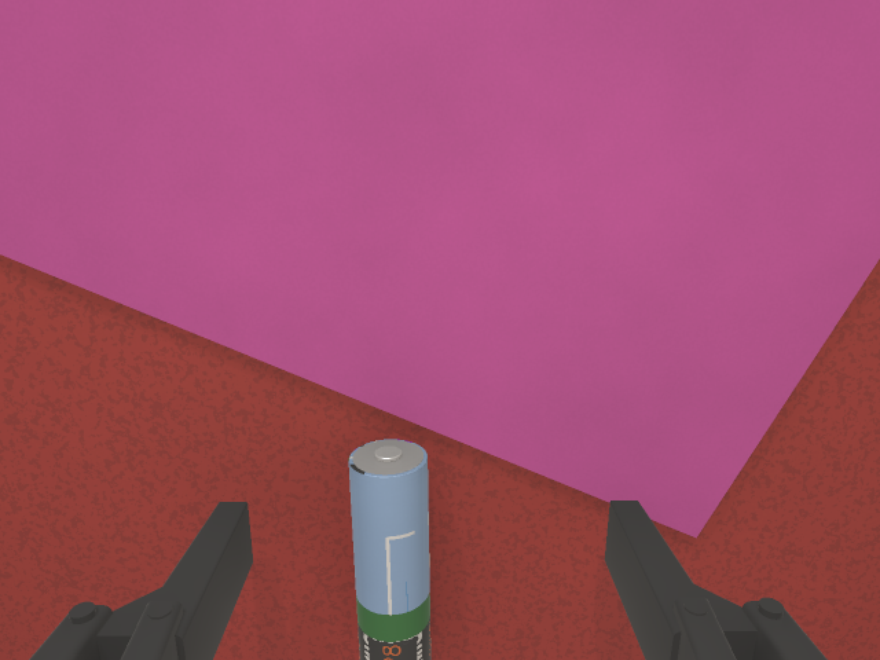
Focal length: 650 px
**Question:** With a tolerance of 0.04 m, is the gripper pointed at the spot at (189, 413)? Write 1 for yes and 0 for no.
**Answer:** 0

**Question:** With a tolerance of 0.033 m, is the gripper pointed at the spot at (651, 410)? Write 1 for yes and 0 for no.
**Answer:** 0

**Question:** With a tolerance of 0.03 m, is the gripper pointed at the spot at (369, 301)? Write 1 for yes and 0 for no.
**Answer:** 0

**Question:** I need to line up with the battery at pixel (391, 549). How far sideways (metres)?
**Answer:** left 0.010 m

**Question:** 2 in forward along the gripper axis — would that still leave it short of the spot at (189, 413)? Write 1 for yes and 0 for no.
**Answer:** 0

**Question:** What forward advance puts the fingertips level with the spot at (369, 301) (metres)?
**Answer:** 0.014 m

